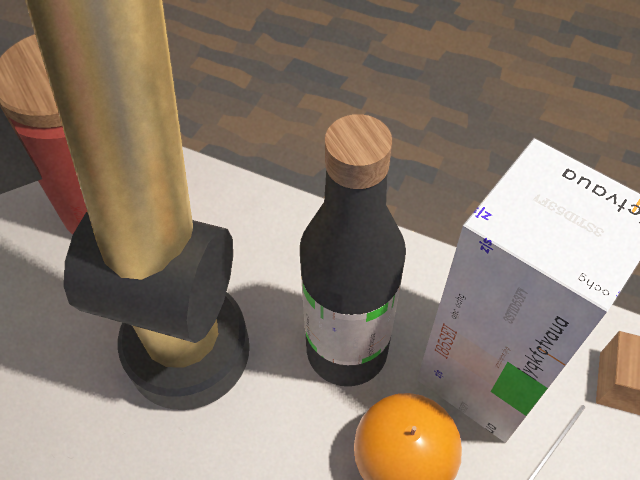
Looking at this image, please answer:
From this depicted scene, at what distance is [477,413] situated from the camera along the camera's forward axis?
17.91 inches

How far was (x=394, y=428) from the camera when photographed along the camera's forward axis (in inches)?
15.93

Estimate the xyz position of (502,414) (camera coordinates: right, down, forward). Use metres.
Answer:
(0.116, 0.111, 0.431)

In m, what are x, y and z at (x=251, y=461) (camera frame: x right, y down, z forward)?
(-0.046, 0.148, 0.455)

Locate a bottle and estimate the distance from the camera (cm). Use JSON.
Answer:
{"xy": [352, 257], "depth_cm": 34.9}

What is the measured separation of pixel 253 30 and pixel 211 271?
163.8 centimetres

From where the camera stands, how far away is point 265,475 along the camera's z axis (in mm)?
450

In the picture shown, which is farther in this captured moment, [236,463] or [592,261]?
[236,463]

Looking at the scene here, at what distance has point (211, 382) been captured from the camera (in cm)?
45.1

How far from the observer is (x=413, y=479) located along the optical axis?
15.59 inches

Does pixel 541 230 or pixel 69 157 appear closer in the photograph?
pixel 541 230

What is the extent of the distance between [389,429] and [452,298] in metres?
0.094

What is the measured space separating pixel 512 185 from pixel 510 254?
0.039 meters

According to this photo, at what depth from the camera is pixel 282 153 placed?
166.1 centimetres

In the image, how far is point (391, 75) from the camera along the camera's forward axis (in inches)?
70.83

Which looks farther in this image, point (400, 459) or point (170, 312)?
point (400, 459)

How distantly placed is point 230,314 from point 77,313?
12.8 cm

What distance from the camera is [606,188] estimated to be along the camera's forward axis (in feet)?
1.067
